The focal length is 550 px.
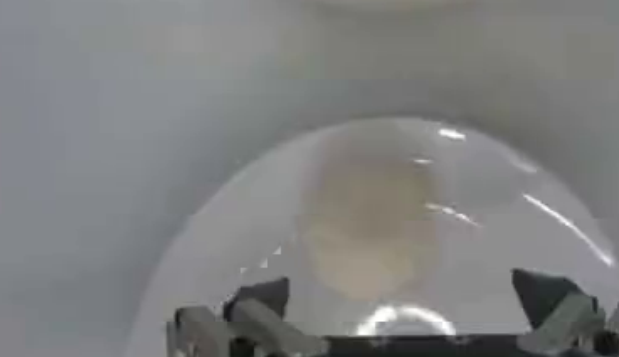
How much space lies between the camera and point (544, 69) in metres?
0.359

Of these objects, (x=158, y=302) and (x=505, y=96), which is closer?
(x=158, y=302)

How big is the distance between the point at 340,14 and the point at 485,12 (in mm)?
100

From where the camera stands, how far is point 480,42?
35.9 cm

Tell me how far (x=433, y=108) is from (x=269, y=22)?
0.120 m

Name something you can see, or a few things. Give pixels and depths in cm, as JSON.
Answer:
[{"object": "bun", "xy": [367, 219], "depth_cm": 34.1}]

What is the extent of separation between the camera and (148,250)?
344 mm

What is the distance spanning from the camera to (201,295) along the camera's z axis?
1.089 ft

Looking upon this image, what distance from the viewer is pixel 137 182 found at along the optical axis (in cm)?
34.7

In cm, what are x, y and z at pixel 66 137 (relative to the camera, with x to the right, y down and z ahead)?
(-14.4, -2.5, 34.7)

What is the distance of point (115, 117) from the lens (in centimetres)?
34.9

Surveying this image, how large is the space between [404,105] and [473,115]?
4.7 centimetres

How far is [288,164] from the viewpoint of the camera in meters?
0.328

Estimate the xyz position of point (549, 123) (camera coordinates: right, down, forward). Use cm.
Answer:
(16.4, -3.7, 35.6)

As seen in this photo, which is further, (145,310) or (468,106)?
(468,106)

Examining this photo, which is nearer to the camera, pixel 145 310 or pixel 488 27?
pixel 145 310

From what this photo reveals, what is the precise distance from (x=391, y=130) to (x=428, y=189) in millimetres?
45

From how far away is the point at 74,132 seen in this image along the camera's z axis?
34.8cm
